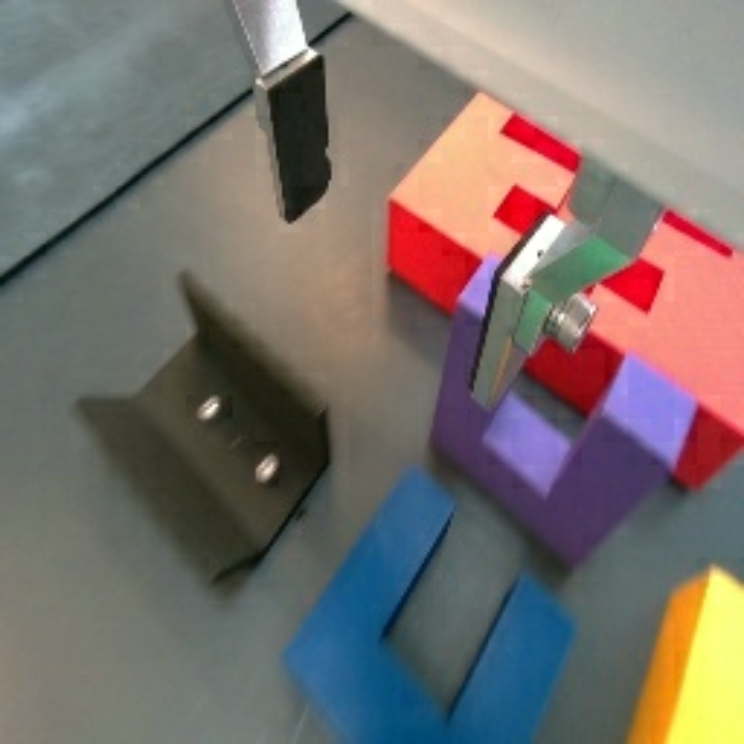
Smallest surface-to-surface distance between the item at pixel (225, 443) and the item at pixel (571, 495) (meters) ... 0.06
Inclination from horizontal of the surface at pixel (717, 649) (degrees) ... 1
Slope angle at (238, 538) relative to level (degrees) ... 53
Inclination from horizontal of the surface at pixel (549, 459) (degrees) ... 1
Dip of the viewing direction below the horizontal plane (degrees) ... 55
